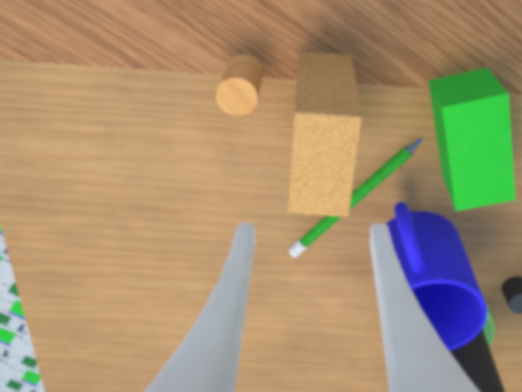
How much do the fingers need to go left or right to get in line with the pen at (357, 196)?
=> Approximately 1.4 in right.
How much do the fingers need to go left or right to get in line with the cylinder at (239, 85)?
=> Approximately 1.8 in left.
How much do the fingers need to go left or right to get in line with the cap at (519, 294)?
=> Approximately 6.8 in right.
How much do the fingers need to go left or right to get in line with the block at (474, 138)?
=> Approximately 4.1 in right.
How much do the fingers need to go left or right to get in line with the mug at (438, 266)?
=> Approximately 3.5 in right.
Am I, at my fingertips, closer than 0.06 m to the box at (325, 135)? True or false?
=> False
